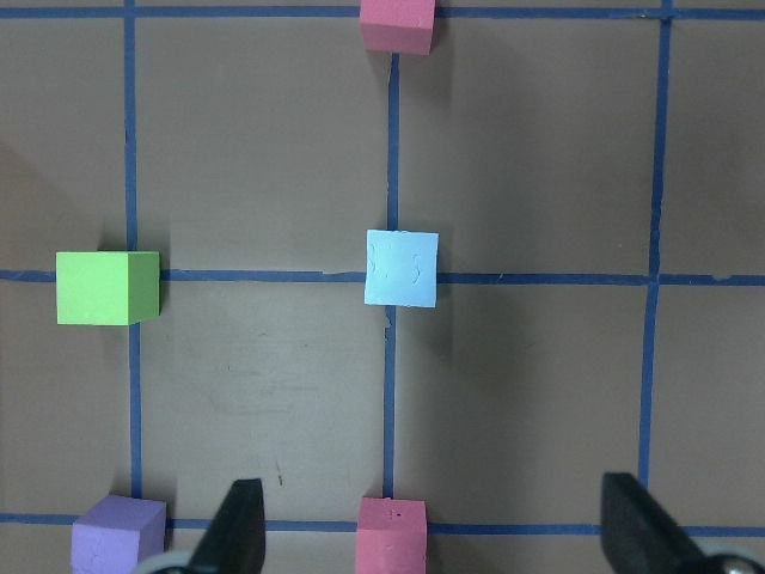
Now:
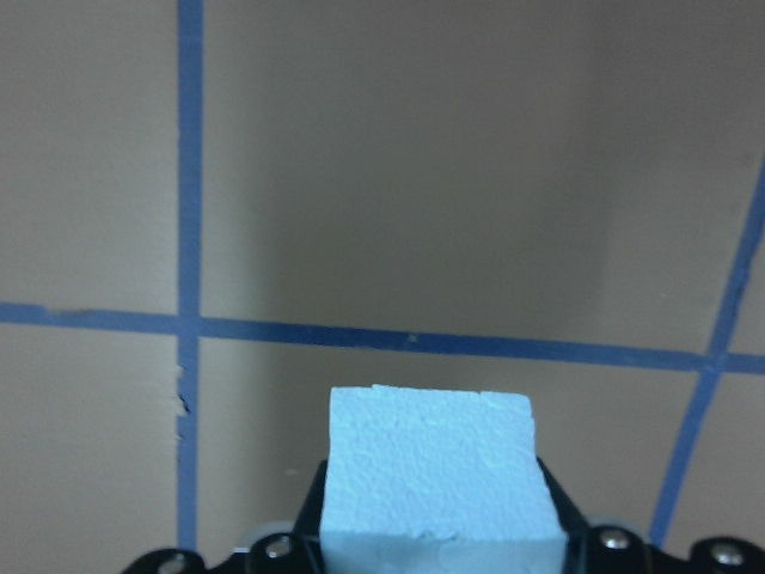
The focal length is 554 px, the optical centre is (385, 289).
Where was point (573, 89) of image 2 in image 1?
[563, 155]
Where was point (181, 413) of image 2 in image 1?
[387, 325]
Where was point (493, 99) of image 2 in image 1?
[528, 162]
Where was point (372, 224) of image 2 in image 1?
[478, 221]
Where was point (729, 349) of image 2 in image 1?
[660, 272]
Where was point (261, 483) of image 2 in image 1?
[427, 364]
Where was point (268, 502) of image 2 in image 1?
[431, 375]
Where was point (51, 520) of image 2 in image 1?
[315, 394]
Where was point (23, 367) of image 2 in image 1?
[309, 305]
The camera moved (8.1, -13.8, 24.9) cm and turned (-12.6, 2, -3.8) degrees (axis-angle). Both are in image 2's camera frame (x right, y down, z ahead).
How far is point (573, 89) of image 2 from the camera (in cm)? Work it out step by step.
In image 1: (563, 155)
Lens distortion: small
With the camera's turn undone = (563, 155) rotated by (12.6, -2, 3.8) degrees = (568, 32)
Disparity in y = 32 - 89 = -57 px
Pixels from centre = 32 - 289 = -257 px
Depth = (focal length * move down - pixels from centre * move ahead) / disparity = (554 * (-13.8) - (-257) * 24.9) / (-57) = (-7645.2 - (-6399.3)) / (-57) = -1245.9 / (-57) = 21.9 cm
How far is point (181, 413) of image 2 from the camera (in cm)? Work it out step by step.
In image 1: (387, 325)
Lens distortion: small
With the camera's turn undone = (387, 325) rotated by (12.6, -2, 3.8) degrees = (369, 202)
Disparity in y = 202 - 413 = -211 px
Pixels from centre = 202 - 289 = -87 px
Depth = (focal length * move down - pixels from centre * move ahead) / disparity = (554 * (-13.8) - (-87) * 24.9) / (-211) = (-7645.2 - (-2166.3)) / (-211) = -5478.9 / (-211) = 26.0 cm
